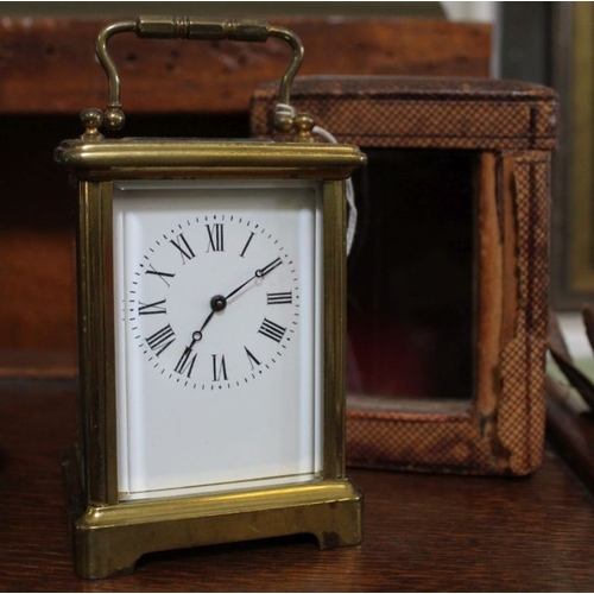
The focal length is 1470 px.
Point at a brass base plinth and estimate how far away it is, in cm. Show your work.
Location: (207, 520)
Endpoints: (74, 532), (361, 509)
Apparent size = sqrt((361 - 74)^2 + (532 - 509)^2) = 288 px
True size: about 8.0 cm
Depth = focal length * true size / apparent size = 1470 * 8.0 / 288 = 40.8 cm
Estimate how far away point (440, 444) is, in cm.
48.2
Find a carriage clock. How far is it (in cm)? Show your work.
Location: (208, 330)
Endpoints: (208, 21), (208, 539)
Apparent size = 539 - 21 = 518 px
True size: about 14.5 cm
Depth = focal length * true size / apparent size = 1470 * 14.5 / 518 = 41.1 cm
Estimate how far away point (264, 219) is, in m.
0.415
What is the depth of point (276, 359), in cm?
42.2
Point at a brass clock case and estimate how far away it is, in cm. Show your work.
Location: (95, 264)
Endpoints: (191, 545), (195, 139)
Apparent size = sqrt((195 - 191)^2 + (545 - 139)^2) = 406 px
True size: about 11.1 cm
Depth = focal length * true size / apparent size = 1470 * 11.1 / 406 = 40.2 cm
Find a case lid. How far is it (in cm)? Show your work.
Location: (419, 112)
Endpoints: (253, 102), (555, 119)
Apparent size = sqrt((555 - 253)^2 + (119 - 102)^2) = 302 px
True size: about 9.7 cm
Depth = focal length * true size / apparent size = 1470 * 9.7 / 302 = 47.2 cm
